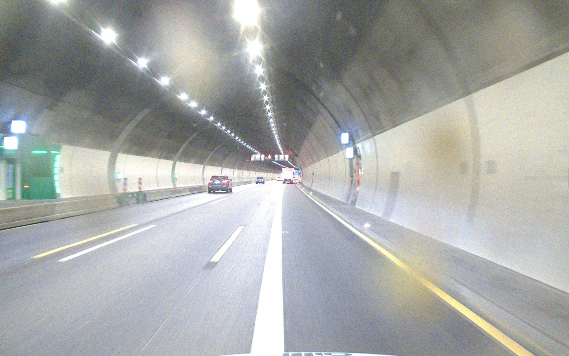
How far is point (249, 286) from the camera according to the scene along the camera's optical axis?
6.74 meters

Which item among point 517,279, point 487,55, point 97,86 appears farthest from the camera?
point 97,86

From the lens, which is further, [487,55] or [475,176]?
[475,176]

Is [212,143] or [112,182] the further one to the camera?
[212,143]

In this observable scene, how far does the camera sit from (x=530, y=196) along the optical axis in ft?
24.7

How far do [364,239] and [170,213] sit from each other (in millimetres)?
8224

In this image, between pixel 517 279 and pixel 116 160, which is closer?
pixel 517 279

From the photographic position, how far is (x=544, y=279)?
6.60 meters

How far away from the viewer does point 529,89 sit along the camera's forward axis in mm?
7471

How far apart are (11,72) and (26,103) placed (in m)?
2.84

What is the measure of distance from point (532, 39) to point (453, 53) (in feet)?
8.71

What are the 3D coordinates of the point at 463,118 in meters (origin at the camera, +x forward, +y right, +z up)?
(10.23, 3.72, 1.15)

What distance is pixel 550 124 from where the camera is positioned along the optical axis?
7.03 metres

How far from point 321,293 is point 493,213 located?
164 inches

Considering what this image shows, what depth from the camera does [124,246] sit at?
30.9 ft

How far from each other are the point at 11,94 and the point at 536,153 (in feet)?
68.8

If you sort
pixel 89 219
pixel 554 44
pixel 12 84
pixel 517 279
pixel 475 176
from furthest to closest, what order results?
pixel 12 84 > pixel 89 219 > pixel 475 176 > pixel 517 279 > pixel 554 44

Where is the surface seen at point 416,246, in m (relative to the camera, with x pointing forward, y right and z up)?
(10.43, 2.77, -1.48)

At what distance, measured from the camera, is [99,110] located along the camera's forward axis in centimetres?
2957

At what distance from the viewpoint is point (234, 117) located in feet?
187

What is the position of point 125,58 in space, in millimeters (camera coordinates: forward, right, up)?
(25416, -8687, 5885)

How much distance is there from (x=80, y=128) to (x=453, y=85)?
2470 cm

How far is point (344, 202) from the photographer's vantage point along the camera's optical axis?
2775 centimetres
